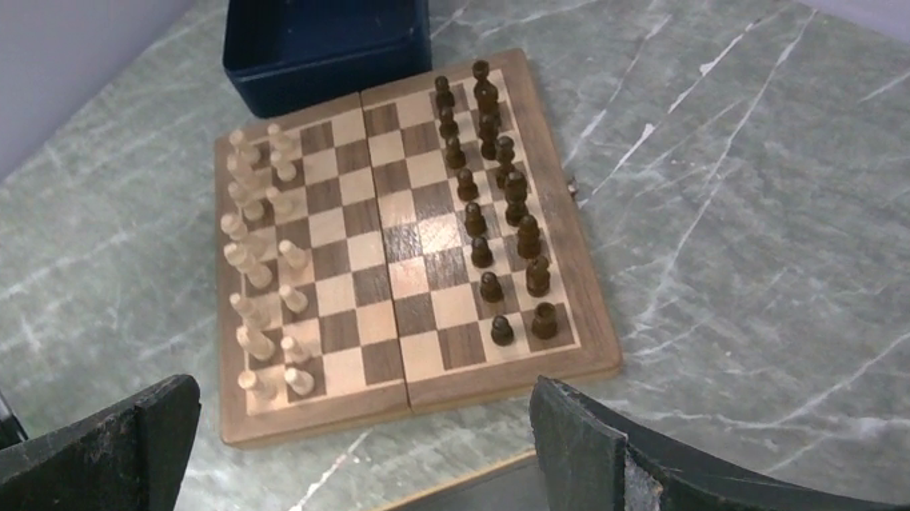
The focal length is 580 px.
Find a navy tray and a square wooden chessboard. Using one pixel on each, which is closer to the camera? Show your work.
Navy tray: at (322, 36), depth ~ 58.3 cm
Square wooden chessboard: at (392, 326), depth ~ 42.3 cm
Comparison: 42.3 < 58.3
Answer: square wooden chessboard
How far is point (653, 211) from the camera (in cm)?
43.2
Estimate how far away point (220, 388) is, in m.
0.442
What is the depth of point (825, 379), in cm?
36.3
